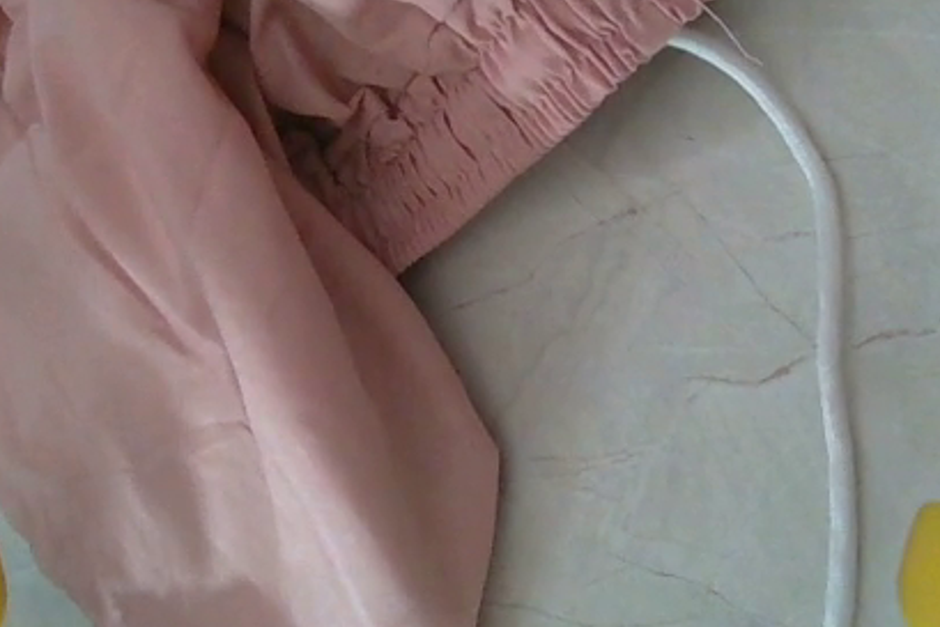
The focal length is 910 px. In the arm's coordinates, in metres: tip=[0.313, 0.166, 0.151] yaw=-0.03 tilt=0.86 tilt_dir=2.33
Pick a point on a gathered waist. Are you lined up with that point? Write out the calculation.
Gathered waist: at (559, 33)
Where the gripper would land if lowered vertically: (847, 422)
Gap right in the picture ≈ -0.040 m
Gap up in the picture ≈ 0.085 m
Picture right, in the arm's axes = (cos(yaw), sin(yaw)) = (cos(-0.03), sin(-0.03)) = (1.000, -0.030)
Picture up, in the arm's axes = (-sin(yaw), cos(yaw)) = (0.030, 1.000)
Move = gap right × picture right + gap up × picture up = -0.040 × (1.000, -0.030) + 0.085 × (0.030, 1.000) = (-0.037, 0.086) m
Goal = tip + move = (0.313, 0.166) + (-0.037, 0.086) = (0.276, 0.252) m
Distance to move = √((-0.037)² + 0.086²) = 0.094 m
Lined up (within 0.02 m)? 0.094 ≥ 0.02, so no
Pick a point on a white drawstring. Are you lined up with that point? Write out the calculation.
White drawstring: at (823, 306)
Where the gripper would land if lowered vertically: (847, 422)
Gap right in the picture ≈ -0.003 m
Gap up in the picture ≈ 0.026 m
Picture right, in the arm's axes = (cos(yaw), sin(yaw)) = (cos(-0.03), sin(-0.03)) = (1.000, -0.030)
Picture up, in the arm's axes = (-sin(yaw), cos(yaw)) = (0.030, 1.000)
Move = gap right × picture right + gap up × picture up = -0.003 × (1.000, -0.030) + 0.026 × (0.030, 1.000) = (-0.002, 0.026) m
Goal = tip + move = (0.313, 0.166) + (-0.002, 0.026) = (0.311, 0.192) m
Distance to move = √((-0.002)² + 0.026²) = 0.026 m
Lined up (within 0.02 m)? 0.026 ≥ 0.02, so no
